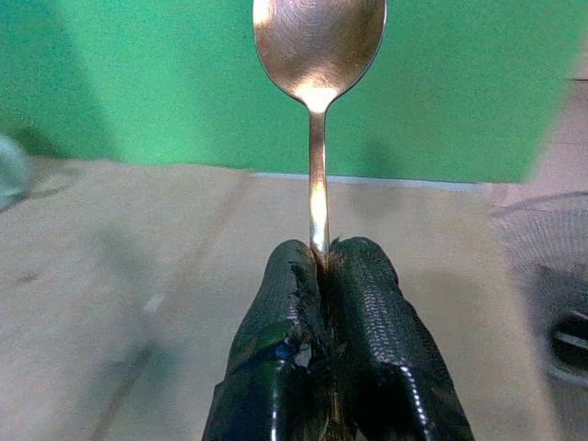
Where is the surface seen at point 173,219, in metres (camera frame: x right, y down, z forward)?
(-0.098, 0.002, 0.302)

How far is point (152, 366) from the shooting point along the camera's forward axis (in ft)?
0.672

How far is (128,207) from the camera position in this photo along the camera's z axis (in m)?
0.318

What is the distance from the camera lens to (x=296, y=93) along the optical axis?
117mm

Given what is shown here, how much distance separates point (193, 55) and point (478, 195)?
25.3 cm

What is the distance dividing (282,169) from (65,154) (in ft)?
0.755

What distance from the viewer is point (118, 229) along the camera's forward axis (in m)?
0.297

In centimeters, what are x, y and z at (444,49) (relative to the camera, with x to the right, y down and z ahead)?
(10.0, -11.2, 24.7)

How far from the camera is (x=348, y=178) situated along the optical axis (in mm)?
327

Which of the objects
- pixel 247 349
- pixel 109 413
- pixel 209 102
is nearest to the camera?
pixel 247 349

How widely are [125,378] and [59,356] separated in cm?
4.6

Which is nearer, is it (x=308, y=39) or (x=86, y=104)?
(x=308, y=39)

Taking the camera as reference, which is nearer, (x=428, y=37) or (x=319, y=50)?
(x=319, y=50)

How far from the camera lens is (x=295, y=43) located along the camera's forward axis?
117 millimetres

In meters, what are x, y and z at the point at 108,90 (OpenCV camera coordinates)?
(-0.161, -0.110, 0.322)

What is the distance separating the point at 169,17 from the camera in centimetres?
27.1

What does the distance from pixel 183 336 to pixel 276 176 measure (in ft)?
0.546

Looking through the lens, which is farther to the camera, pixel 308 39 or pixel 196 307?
pixel 196 307

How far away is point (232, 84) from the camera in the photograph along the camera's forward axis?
294mm

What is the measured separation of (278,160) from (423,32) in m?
0.150

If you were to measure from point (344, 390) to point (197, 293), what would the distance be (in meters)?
0.193

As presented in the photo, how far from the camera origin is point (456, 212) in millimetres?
289

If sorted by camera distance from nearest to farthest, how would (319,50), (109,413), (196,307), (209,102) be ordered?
(319,50)
(109,413)
(196,307)
(209,102)
